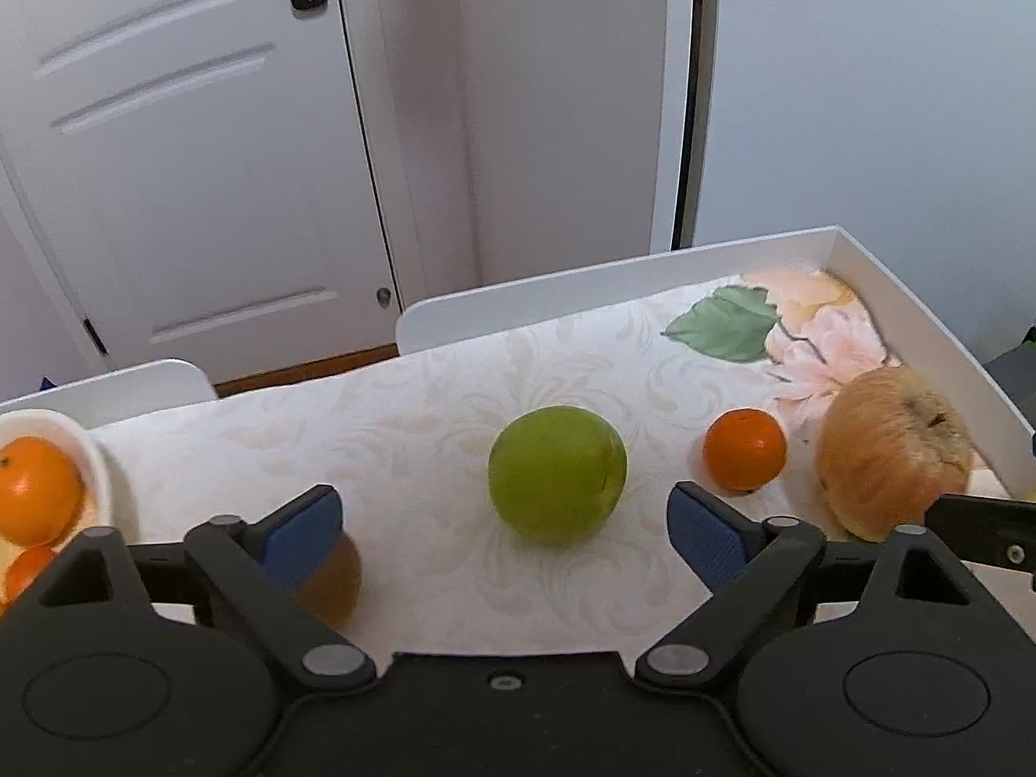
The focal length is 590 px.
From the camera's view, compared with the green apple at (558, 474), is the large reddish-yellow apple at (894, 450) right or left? right
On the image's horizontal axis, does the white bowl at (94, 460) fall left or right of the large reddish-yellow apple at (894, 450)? left
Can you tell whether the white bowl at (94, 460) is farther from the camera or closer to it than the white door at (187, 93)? closer
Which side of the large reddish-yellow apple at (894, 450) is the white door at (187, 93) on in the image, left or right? left
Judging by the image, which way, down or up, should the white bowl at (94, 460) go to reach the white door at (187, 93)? up
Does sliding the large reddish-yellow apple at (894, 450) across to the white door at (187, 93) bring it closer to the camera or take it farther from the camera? farther
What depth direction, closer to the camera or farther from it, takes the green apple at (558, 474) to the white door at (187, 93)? farther
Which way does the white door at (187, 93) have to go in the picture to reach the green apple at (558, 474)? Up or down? down
